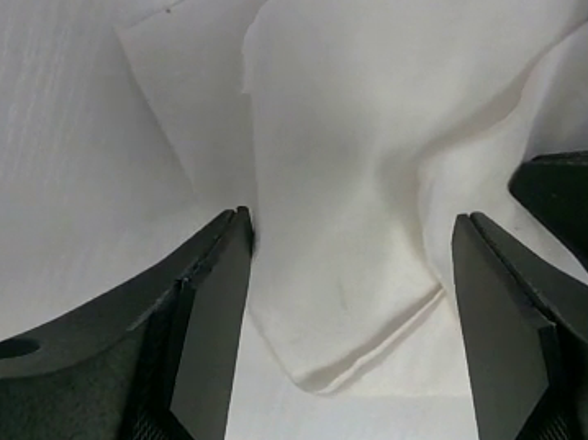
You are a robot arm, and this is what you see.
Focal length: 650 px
What's the range from the camera to pixel (428, 252)? Answer: approx. 18.9 cm
What's the range from the camera to pixel (46, 59)? Answer: approx. 13.7 cm
What's the range from the camera to pixel (380, 282)? Answer: approx. 18.8 cm
What's the range from the camera to pixel (583, 76)? Answer: approx. 18.4 cm
What's the range from the camera to pixel (418, 267)? Answer: approx. 19.1 cm
What's the range from the camera to pixel (295, 31)? Answer: approx. 15.2 cm
